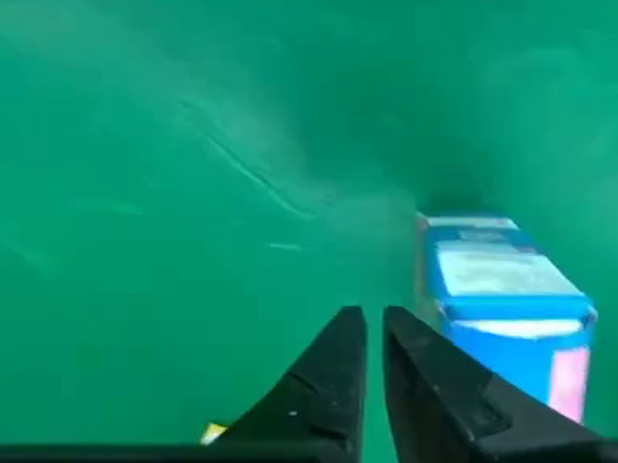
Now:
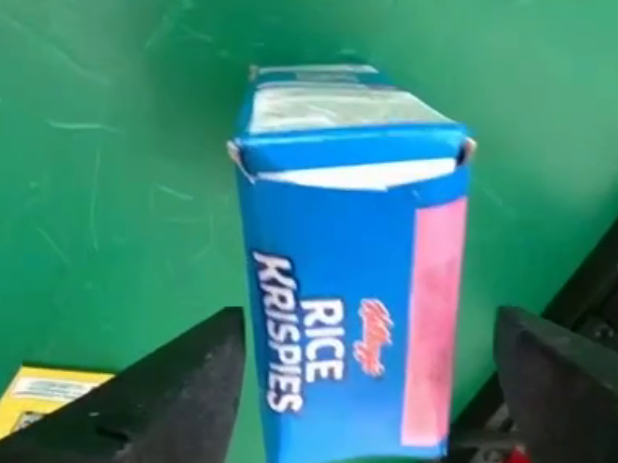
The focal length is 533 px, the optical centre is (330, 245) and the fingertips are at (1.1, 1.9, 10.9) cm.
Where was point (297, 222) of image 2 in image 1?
[478, 347]
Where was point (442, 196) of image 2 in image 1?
[572, 344]
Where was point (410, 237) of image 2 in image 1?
[550, 369]
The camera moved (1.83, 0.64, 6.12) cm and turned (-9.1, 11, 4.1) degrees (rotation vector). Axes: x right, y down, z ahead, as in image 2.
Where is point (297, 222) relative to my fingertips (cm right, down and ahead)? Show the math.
Match in image 1: (478, 347)
Lens distortion: small
Corrected for the turn = (478, 347) rotated by (9.1, -11, -4.1) degrees = (374, 252)
Disparity in x = 374 − 297 = 77 px
Pixels from centre = 374 − 330 = 44 px
Depth = (focal length × move right − pixels from centre × move ahead) ÷ disparity = (533 × 1.83 − 44 × 6.12) ÷ 77 = (975.39 − 269.28) ÷ 77 = 706.11 ÷ 77 = 9.2 cm
Right of the camera = (x − centre x) × depth ÷ focal length = (297 − 330) × 9.2 ÷ 533 = -0.6 cm
Down from the camera = (y − centre y) × depth ÷ focal length = (222 − 245) × 9.2 ÷ 533 = -0.4 cm
Offset = (right, down, depth) − fingertips = (-0.6, -0.4, 9.2) − (1.1, 1.9, 10.9) = (-1.7, -2.3, -1.7) cm
Between the fingers? no
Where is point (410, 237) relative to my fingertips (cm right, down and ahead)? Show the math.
Match in image 1: (550, 369)
Lens distortion: small, but there's too little parallax to triangulate reliably
Depth by eye ≈ 9.2 cm
Right of the camera = (x − centre x) × depth ÷ focal length = (410 − 330) × 9.2 ÷ 533 = 1.4 cm
Down from the camera = (y − centre y) × depth ÷ focal length = (237 − 245) × 9.2 ÷ 533 = -0.1 cm
Offset = (right, down, depth) − fingertips = (1.4, -0.1, 9.2) − (1.1, 1.9, 10.9) = (0.3, -2.0, -1.7) cm
Between the fingers? no
